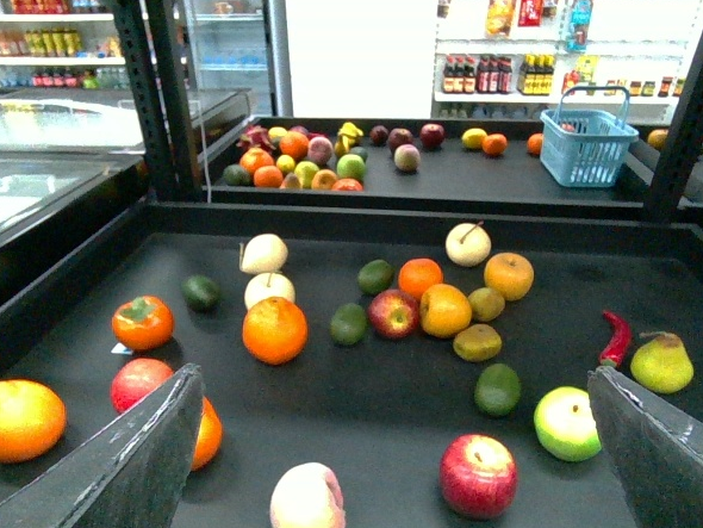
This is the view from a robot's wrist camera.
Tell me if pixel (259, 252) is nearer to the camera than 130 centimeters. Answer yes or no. Yes.
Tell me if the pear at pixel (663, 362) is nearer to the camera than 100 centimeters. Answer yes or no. Yes.
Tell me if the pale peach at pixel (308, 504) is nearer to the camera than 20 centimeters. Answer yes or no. No.
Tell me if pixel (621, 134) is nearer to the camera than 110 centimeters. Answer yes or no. No.
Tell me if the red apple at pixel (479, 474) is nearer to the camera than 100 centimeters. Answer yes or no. Yes.
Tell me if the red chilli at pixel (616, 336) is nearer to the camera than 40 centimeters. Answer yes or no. No.
